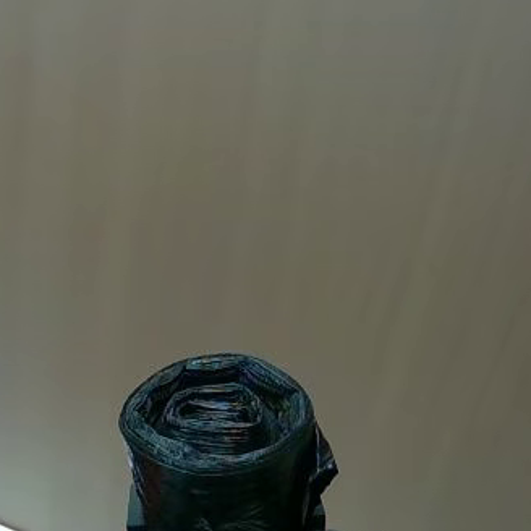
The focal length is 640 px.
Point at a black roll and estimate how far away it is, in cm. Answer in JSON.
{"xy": [232, 460], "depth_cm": 12.2}
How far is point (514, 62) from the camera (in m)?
0.35
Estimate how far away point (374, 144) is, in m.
0.39
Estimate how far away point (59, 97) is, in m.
0.45
